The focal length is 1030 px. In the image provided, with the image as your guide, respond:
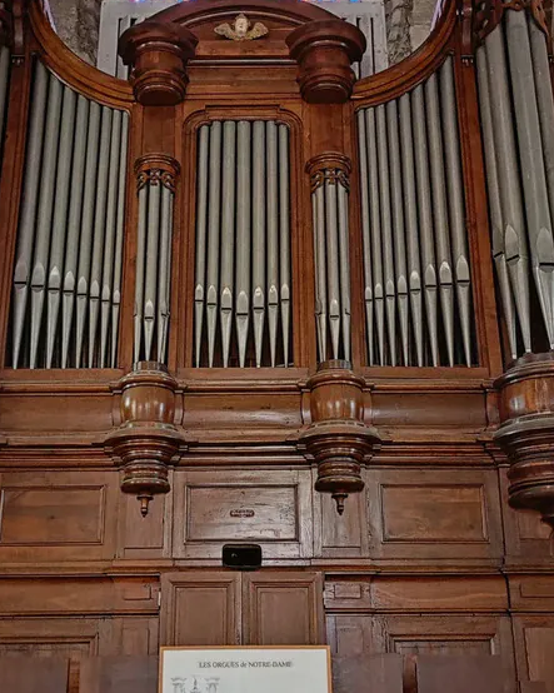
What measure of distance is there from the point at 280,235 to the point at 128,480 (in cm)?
177

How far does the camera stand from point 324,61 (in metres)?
6.35

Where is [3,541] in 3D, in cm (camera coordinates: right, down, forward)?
(-139, 99, 519)

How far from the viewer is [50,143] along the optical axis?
627 centimetres

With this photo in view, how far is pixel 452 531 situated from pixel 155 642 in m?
1.59

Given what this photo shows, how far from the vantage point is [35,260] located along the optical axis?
5.84 meters

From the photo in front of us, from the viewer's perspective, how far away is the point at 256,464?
17.6 feet

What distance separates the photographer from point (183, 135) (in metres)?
6.34

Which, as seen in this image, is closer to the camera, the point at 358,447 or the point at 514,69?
the point at 358,447

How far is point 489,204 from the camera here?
5.97 m

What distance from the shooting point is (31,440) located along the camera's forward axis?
17.4ft

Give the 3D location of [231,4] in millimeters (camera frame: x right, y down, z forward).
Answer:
(-302, -2284, 6899)

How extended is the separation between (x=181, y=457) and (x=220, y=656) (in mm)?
1458

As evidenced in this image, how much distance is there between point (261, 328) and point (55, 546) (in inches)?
63.5

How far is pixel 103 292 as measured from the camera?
19.1 feet

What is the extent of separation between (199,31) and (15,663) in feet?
14.7

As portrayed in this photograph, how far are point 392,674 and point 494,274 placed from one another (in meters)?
2.54

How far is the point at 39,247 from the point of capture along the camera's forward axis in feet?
19.3

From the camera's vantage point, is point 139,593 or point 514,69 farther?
point 514,69

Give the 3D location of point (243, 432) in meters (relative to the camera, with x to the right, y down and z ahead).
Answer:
(-0.18, 0.45, 5.36)
